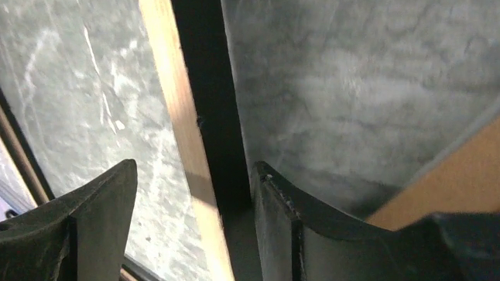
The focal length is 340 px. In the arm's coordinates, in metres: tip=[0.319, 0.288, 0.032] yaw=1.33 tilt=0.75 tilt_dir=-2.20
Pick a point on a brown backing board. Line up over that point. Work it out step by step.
Brown backing board: pixel (477, 181)
Spot straight below the gripper: (194, 167)
Gap right in the image ≈ 0.090 m
Gap up in the image ≈ 0.036 m, after correcting for the viewing angle (in raw pixels, the point is below the landing spot)
Image right, in the arm's axes = (cos(yaw), sin(yaw)) = (cos(1.33), sin(1.33)) = (0.238, 0.971)
Image up, in the arm's axes = (-sin(yaw), cos(yaw)) = (-0.971, 0.238)
Move = gap right × image right + gap up × image up = 0.090 × (0.238, 0.971) + 0.036 × (-0.971, 0.238) = (-0.014, 0.096) m
Goal = tip + move = (0.319, 0.288) + (-0.014, 0.096) = (0.305, 0.384) m
Distance to move = √((-0.014)² + 0.096²) = 0.097 m
Lined up to begin with (within 0.02 m)? 0.097 ≥ 0.02, so no
